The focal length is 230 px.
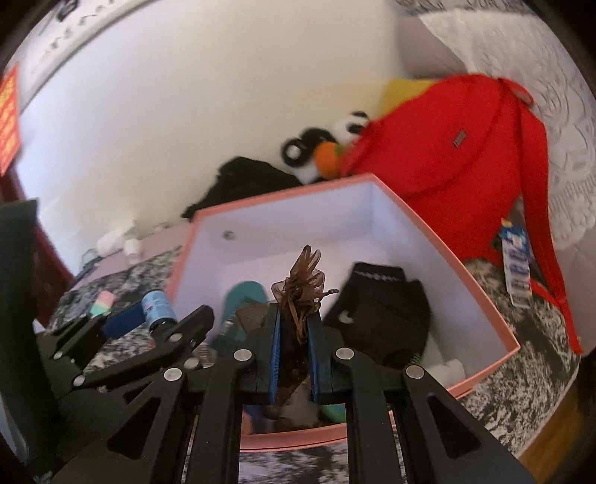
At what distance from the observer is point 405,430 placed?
4.9 cm

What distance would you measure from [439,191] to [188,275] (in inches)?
15.75

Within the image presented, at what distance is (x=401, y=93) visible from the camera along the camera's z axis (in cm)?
50.0

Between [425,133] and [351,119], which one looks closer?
[425,133]

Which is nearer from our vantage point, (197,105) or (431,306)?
(431,306)

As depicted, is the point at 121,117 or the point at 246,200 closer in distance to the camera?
the point at 246,200

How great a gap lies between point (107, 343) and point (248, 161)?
622 mm

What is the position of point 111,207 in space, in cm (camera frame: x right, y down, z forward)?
(-67.2, -17.0, 63.8)

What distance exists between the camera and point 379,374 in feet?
0.210

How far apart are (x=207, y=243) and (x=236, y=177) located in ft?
1.137

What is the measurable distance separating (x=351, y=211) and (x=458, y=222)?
19.3 cm

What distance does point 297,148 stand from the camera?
529 millimetres

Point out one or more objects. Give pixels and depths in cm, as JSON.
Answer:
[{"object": "brown ribbon pouch", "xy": [300, 290], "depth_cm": 11.6}, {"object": "black sock", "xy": [376, 309], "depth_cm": 24.9}]

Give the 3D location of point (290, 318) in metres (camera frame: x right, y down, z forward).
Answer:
(-0.001, 0.032, 0.109)

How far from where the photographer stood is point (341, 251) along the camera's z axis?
1.331ft

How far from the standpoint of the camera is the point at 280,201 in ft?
1.189

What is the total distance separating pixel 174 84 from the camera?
0.471 metres

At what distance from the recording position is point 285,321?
0.109 metres
